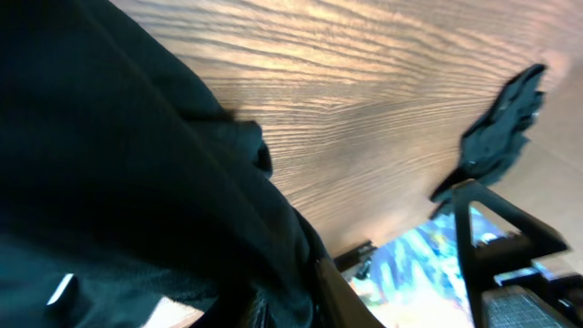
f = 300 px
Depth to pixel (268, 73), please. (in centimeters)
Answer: 18.1 cm
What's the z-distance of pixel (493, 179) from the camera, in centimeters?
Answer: 58.3 cm
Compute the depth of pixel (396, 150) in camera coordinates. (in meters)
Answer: 0.359 m
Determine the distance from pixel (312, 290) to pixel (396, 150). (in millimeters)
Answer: 317 mm
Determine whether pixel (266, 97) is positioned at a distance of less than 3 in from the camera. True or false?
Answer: False
